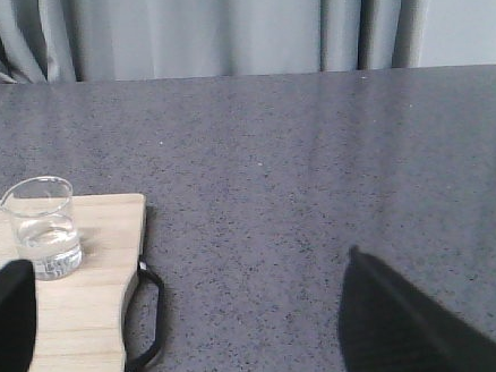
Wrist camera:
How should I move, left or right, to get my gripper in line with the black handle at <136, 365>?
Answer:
left
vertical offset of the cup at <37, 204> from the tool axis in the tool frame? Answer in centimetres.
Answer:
12 cm down
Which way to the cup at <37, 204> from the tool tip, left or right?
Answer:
left
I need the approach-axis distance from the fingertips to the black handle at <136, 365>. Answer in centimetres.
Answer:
18 cm
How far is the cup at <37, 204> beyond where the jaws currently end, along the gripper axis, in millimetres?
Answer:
274 mm
